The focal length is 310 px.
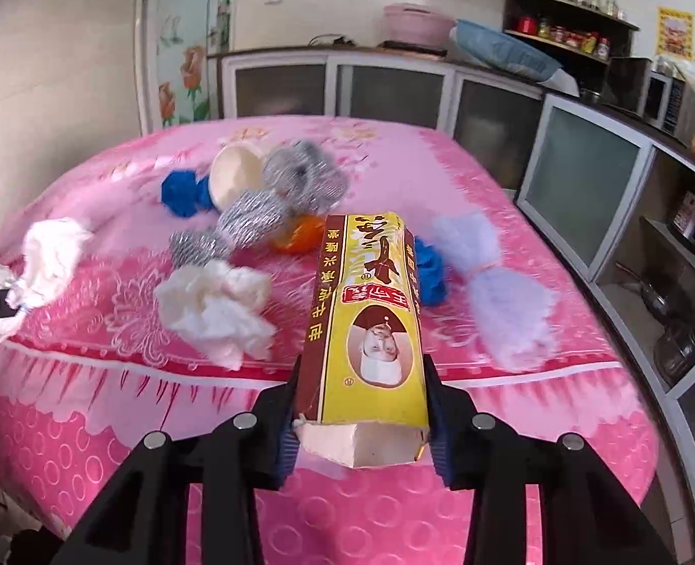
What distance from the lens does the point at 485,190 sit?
378 millimetres

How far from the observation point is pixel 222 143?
467mm

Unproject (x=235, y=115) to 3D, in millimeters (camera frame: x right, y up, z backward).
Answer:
(-469, 682, -1086)

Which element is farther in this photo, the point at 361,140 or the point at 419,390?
the point at 361,140

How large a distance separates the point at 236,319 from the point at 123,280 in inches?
6.08

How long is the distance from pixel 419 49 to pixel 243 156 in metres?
1.21

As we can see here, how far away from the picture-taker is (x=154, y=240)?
9.86 inches

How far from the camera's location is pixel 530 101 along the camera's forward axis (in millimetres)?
1049

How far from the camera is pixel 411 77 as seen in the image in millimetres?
1012

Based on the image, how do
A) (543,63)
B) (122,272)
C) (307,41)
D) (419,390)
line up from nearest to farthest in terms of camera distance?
1. (419,390)
2. (122,272)
3. (543,63)
4. (307,41)

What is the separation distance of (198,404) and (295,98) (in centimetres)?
123.3

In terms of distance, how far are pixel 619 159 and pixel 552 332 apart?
0.98 metres

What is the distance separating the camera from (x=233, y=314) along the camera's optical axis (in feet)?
0.44

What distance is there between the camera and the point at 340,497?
11.3 centimetres

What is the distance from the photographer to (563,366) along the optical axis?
167 mm

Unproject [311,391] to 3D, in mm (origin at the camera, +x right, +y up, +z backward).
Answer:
(-11, -33, -90)

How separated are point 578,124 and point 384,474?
132.2cm

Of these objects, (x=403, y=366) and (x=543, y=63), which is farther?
(x=543, y=63)

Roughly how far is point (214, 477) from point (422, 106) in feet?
4.36

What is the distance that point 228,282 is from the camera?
0.16 m

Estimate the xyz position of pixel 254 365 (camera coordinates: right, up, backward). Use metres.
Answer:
(-0.052, -0.046, -0.164)

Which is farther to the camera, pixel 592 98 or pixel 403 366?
pixel 592 98

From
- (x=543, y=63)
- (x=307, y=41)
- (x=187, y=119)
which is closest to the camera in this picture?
(x=543, y=63)
